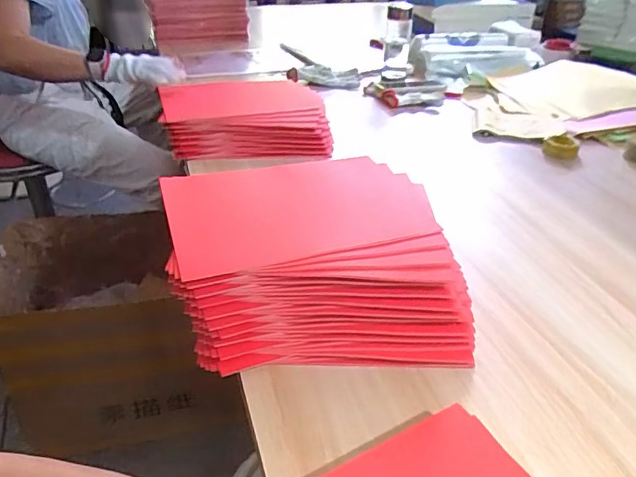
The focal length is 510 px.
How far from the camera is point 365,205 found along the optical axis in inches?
28.13

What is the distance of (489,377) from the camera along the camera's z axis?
1.753ft

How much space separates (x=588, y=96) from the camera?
1307mm

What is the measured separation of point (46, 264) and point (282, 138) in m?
0.79

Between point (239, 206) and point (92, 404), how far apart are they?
789 millimetres

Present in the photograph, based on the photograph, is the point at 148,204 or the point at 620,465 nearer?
the point at 620,465

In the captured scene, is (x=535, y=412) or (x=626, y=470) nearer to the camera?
(x=626, y=470)

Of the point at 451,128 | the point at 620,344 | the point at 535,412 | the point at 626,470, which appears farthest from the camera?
the point at 451,128

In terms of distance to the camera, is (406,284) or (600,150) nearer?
(406,284)

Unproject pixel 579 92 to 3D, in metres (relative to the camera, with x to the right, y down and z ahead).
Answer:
(0.674, -0.376, 1.321)

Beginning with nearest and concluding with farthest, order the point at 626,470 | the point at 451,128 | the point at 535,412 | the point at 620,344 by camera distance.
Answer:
1. the point at 626,470
2. the point at 535,412
3. the point at 620,344
4. the point at 451,128

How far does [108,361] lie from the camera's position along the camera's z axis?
1159mm

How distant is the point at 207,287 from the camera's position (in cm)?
51.5

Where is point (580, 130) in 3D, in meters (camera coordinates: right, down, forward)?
(0.556, -0.228, 1.086)

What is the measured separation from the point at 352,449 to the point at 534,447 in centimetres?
17.2

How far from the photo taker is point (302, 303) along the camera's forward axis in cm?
53.7

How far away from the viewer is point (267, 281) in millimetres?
528

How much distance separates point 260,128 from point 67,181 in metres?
1.59

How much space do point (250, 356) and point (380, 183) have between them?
30.9 centimetres

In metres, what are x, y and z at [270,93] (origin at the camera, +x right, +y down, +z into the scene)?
(-0.105, -0.317, 1.118)

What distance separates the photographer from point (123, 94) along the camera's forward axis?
144.6 cm

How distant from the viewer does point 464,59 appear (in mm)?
1408

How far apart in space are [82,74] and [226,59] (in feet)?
1.68
